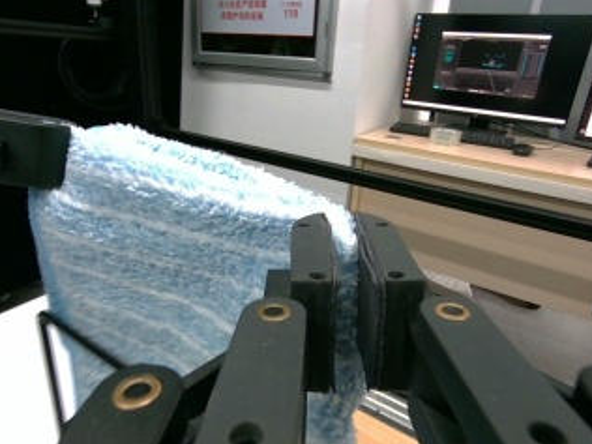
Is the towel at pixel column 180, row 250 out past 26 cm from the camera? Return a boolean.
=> False
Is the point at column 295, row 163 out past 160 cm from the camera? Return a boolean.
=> False
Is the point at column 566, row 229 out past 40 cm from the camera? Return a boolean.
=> True
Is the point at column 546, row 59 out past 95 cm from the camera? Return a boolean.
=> True
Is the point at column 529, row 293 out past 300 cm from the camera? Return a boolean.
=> False
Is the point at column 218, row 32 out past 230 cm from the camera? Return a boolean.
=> False
